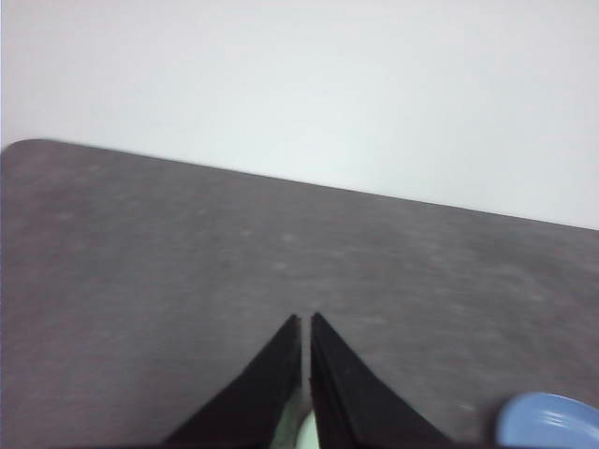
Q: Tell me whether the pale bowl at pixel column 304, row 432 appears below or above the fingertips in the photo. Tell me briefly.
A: In the photo, the pale bowl at pixel column 304, row 432 is below the fingertips.
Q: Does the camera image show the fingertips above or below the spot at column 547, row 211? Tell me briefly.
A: In the camera image, the fingertips are below the spot at column 547, row 211.
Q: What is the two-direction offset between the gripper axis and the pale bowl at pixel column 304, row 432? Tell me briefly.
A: Move 0.1 inches left and 9.4 inches down.
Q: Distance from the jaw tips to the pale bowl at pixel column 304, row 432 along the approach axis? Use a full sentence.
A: Moving straight along its axis, the tool tip reaches the level of the pale bowl at pixel column 304, row 432 after 7.5 inches.
